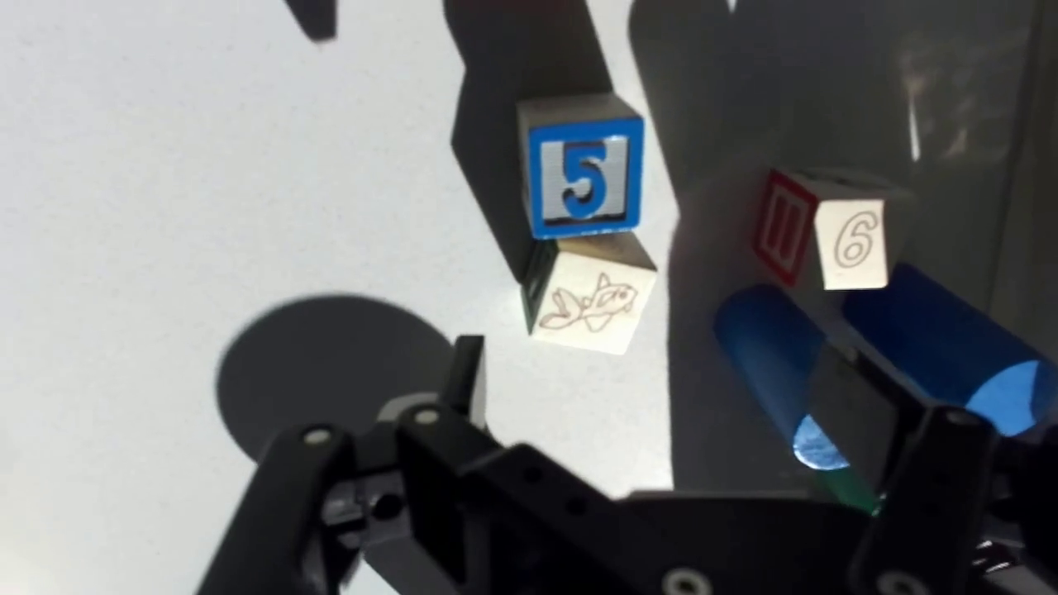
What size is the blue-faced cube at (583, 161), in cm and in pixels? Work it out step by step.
True size ≈ 3.8 cm
Edge pixels: (578, 96), (590, 234)
Apparent size = √((590 − 578)² + (234 − 96)²) = 139 px
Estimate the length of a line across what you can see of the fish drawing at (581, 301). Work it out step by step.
True size ≈ 2.3 cm
Edge pixels: (553, 300), (633, 304)
Apparent size = √((633 − 553)² + (304 − 300)²) = 80 px
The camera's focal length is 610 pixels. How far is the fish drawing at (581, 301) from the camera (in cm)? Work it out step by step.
Depth = focal length × true size ÷ apparent size = 610 × 2.3 ÷ 80 = 17.5 cm
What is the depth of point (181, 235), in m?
0.179
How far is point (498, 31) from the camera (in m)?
0.162
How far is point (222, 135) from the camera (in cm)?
16.7
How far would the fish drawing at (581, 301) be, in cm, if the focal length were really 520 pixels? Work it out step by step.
Depth = focal length × true size ÷ apparent size = 520 × 2.3 ÷ 80 = 14.9 cm
